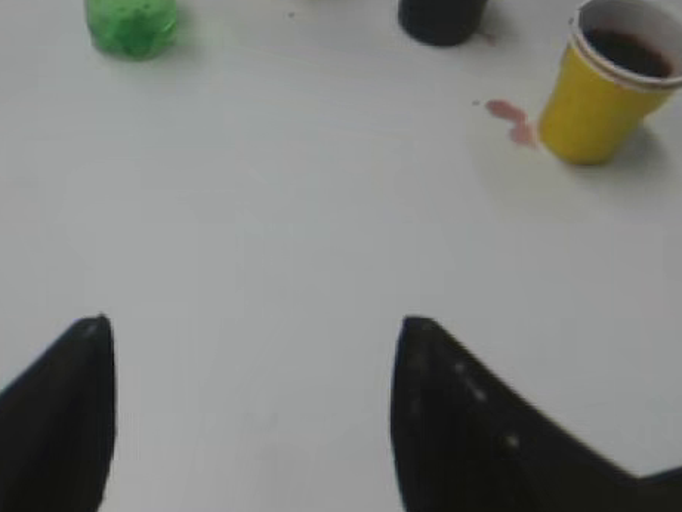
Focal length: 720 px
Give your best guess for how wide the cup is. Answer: about 6.0 cm
